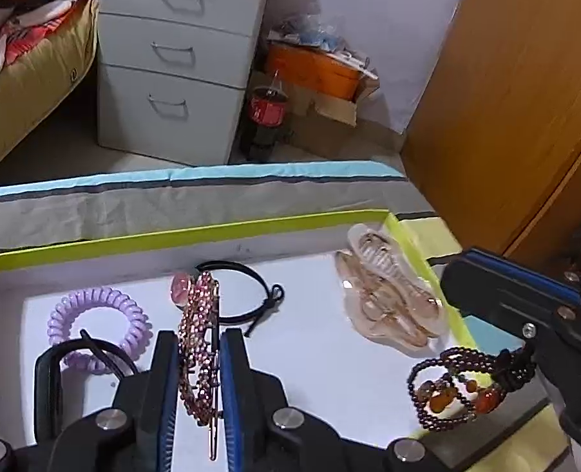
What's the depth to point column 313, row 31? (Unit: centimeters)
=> 114.5
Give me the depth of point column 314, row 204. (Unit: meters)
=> 0.328
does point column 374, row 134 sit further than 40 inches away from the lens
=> Yes.
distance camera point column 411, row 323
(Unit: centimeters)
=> 23.8
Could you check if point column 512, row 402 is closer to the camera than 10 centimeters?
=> No.
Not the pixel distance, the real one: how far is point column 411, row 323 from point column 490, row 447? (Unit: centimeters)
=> 11.7
